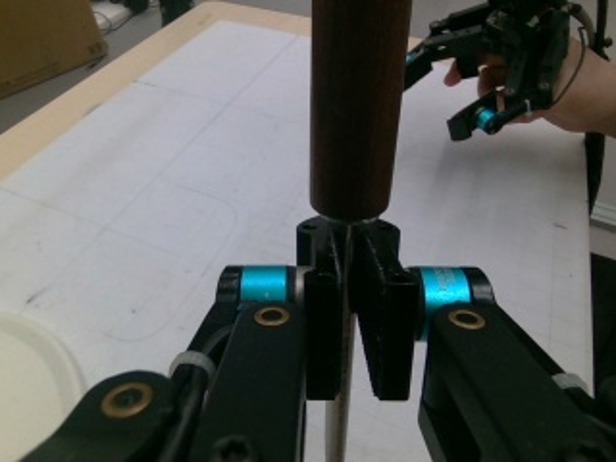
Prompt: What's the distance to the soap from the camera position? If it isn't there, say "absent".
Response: absent

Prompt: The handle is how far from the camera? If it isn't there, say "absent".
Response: It's roughly 8 cm from the lens.

